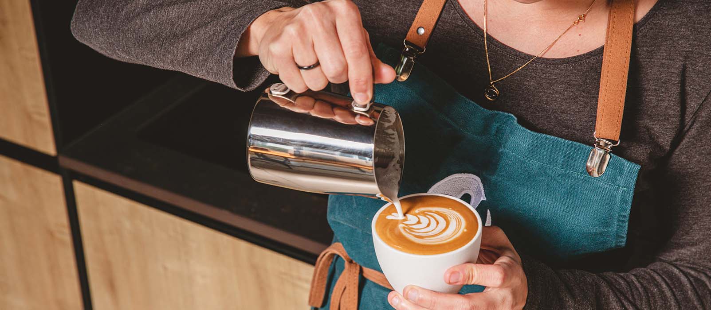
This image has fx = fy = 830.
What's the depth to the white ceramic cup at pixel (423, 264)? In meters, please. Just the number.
0.657
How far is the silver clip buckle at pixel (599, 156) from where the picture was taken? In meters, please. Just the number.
0.736
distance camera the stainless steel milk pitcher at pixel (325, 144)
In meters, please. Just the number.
0.668
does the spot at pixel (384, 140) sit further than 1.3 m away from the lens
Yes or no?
No.
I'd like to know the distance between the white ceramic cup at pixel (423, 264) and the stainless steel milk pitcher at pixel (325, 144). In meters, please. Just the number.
0.124
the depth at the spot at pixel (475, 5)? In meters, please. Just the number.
0.806
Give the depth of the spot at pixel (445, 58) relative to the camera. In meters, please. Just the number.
0.814
